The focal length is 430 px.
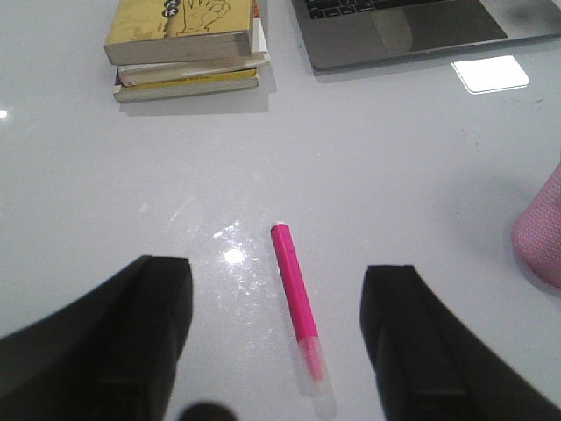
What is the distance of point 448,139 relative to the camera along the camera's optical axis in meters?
0.409

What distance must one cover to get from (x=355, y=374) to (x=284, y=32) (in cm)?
40.0

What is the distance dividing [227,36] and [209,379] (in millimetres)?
305

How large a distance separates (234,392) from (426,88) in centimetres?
34.6

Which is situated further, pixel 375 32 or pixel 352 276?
pixel 375 32

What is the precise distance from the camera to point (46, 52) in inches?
20.98

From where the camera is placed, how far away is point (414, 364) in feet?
0.251

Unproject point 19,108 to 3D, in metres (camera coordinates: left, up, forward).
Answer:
(0.285, 0.090, 0.472)

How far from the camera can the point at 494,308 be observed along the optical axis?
0.310 metres

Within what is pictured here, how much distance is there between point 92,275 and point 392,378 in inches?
12.34

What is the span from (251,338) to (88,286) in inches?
5.36

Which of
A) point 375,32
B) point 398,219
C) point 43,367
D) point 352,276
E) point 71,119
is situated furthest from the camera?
point 375,32

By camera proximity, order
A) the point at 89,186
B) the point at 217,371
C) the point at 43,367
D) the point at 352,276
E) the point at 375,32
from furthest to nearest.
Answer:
the point at 375,32 > the point at 89,186 > the point at 352,276 > the point at 217,371 > the point at 43,367

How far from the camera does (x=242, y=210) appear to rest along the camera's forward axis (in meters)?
0.374

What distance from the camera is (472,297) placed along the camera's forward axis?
0.316 metres

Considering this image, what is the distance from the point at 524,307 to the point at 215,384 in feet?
0.734

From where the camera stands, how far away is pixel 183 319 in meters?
0.103

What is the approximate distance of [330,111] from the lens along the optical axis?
44.1 centimetres

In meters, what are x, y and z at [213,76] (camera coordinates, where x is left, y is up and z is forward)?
(0.072, 0.122, 0.460)

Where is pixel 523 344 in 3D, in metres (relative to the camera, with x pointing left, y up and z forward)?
(-0.165, -0.104, 0.294)

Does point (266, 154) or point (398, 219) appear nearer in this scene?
point (398, 219)

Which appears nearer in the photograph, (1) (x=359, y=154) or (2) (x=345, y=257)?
(2) (x=345, y=257)

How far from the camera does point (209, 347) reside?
1.000 ft
